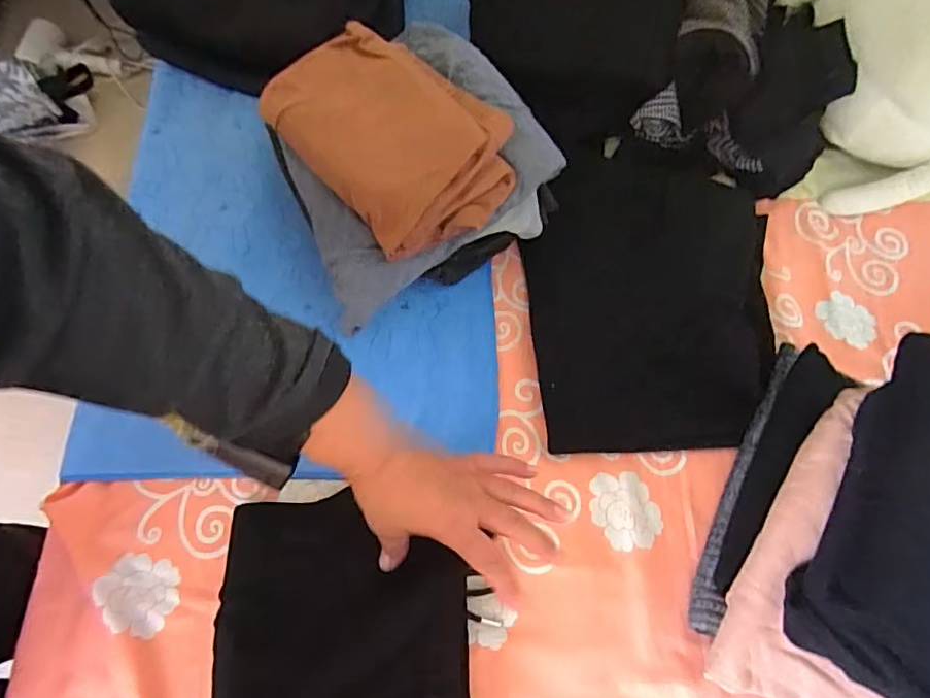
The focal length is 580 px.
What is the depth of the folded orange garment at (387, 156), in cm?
58.2
